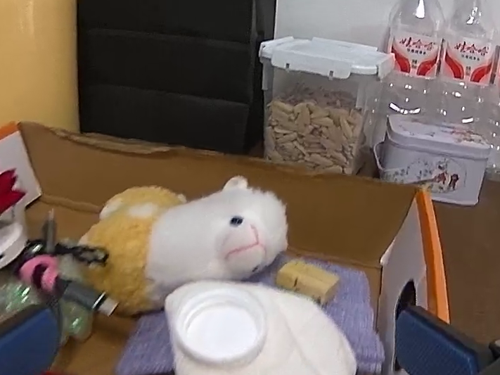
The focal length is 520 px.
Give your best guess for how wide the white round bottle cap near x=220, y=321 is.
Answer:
4.2cm
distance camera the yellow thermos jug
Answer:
41.1cm
